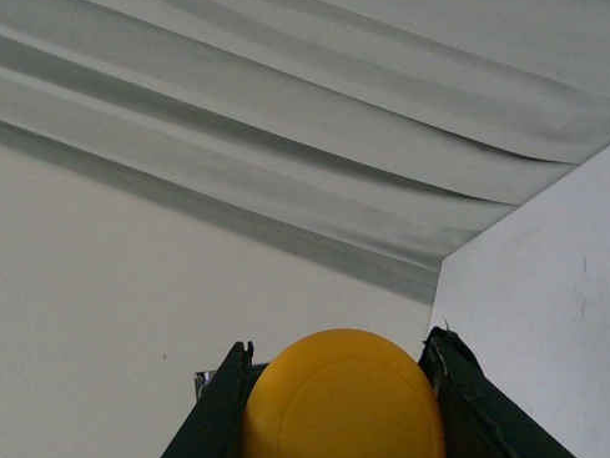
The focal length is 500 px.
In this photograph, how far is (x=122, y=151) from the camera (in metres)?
0.81

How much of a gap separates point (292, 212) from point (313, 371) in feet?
2.65

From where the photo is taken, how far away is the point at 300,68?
0.54 m

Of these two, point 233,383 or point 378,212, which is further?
point 378,212

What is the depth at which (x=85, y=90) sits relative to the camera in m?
0.67

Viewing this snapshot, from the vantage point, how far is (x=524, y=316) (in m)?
0.63

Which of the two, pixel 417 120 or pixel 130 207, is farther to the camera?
pixel 130 207

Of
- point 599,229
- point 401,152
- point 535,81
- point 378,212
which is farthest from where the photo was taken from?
point 378,212

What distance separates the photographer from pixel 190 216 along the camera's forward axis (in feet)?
2.92

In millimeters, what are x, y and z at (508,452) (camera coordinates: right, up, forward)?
(28, -31, 69)

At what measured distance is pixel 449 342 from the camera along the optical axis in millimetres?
101

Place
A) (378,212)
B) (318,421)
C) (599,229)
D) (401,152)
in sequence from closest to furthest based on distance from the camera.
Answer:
(318,421) < (599,229) < (401,152) < (378,212)

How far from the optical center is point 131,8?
513 mm

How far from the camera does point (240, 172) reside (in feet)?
2.59

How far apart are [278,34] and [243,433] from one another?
1.579 ft

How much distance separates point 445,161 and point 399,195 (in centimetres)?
11.8

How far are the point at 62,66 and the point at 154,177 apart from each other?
0.29 meters

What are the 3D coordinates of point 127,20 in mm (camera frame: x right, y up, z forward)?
(-193, 227, 532)

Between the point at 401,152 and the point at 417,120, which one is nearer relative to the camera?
the point at 417,120

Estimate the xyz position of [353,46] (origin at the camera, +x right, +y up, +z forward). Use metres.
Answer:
(0.048, 0.182, 0.501)

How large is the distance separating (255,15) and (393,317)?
1.993 feet

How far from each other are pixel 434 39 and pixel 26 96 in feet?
1.94

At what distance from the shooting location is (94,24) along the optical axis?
0.55m
